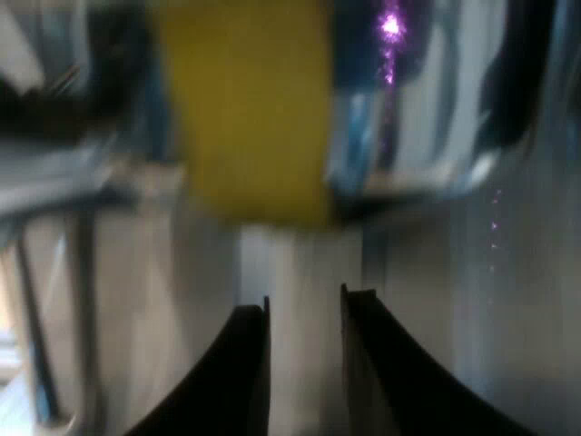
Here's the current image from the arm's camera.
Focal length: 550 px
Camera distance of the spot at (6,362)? 12.0 in
